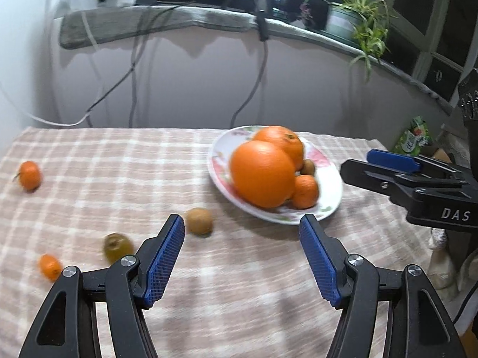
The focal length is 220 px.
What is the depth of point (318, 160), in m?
0.311
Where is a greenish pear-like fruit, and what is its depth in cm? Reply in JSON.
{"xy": [117, 247], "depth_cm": 15.1}
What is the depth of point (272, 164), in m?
0.208
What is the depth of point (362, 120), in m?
0.642
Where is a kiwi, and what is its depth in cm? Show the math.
Pixel: (200, 221)
Edge pixels: (198, 207), (200, 236)
Apparent size = √((200 - 198)² + (236 - 207)²) = 29 px
Actual size ≈ 2.9 cm
Distance = focal length × actual size / apparent size = 220 × 2.9 / 29 = 22.0 cm
